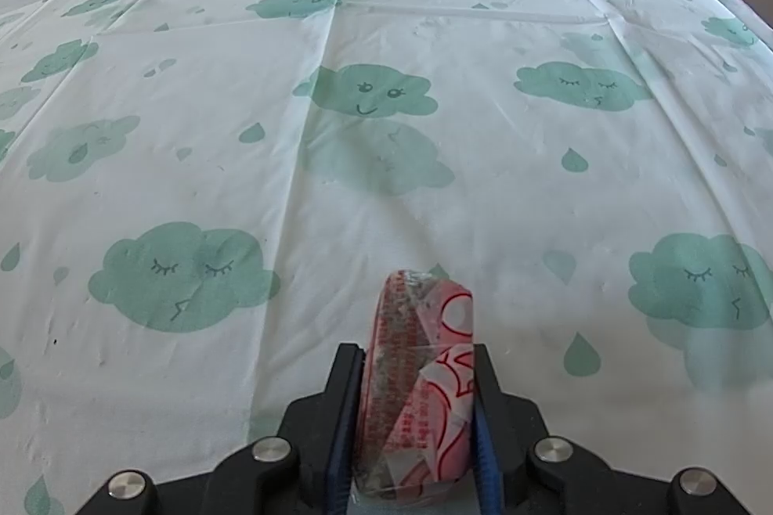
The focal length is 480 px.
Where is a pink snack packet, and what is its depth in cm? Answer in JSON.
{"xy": [414, 423], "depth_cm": 8.9}
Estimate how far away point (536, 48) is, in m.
0.250
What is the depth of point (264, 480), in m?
0.068
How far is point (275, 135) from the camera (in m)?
0.197
